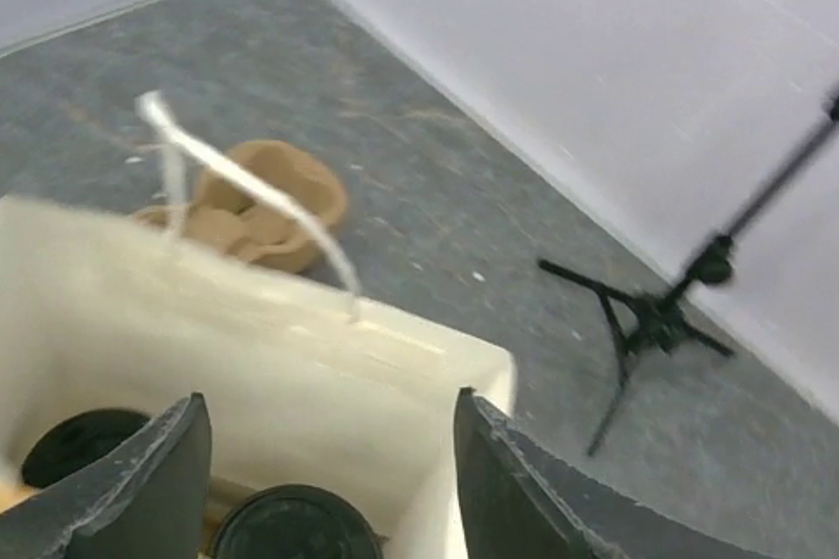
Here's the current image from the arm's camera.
Question: Robot, how far are your fingertips from the cardboard carrier at (77, 314) (millimeters)?
Answer: 233mm

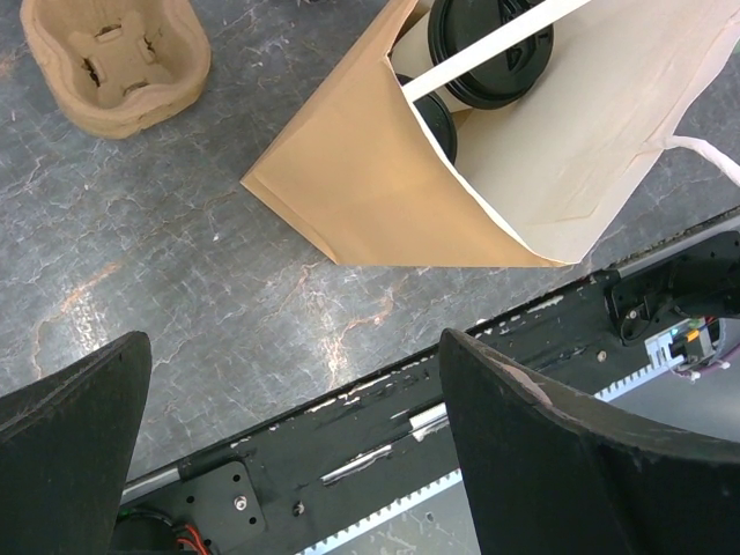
Question: Robot, how far are your fingertips from the takeout coffee cup at (459, 22) (millimeters)?
Answer: 269mm

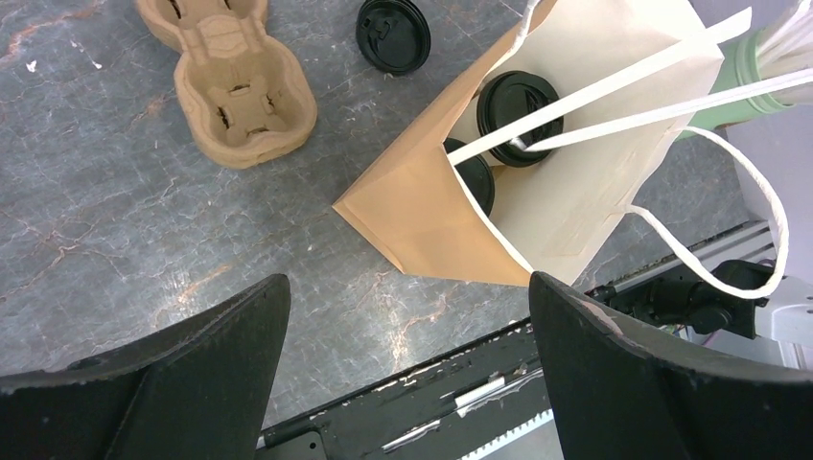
Question: Robot, how far are your fingertips from the brown cardboard carrier at (246, 101) (millimeters)?
Answer: 324mm

